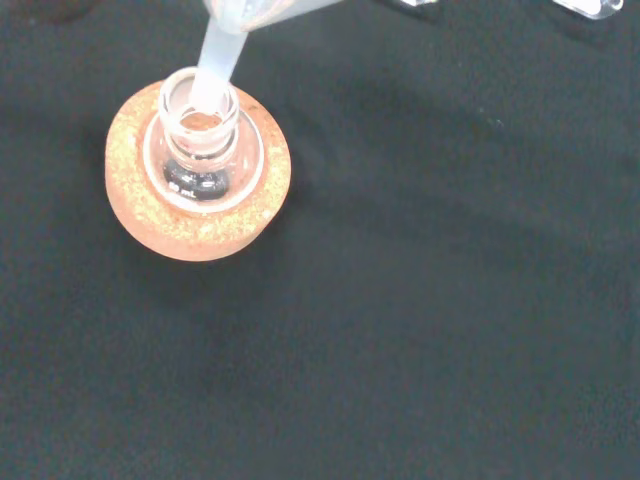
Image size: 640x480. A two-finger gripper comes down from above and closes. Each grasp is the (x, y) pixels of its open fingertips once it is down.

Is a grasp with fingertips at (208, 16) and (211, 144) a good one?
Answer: Yes

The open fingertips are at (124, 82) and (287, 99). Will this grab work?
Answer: Yes

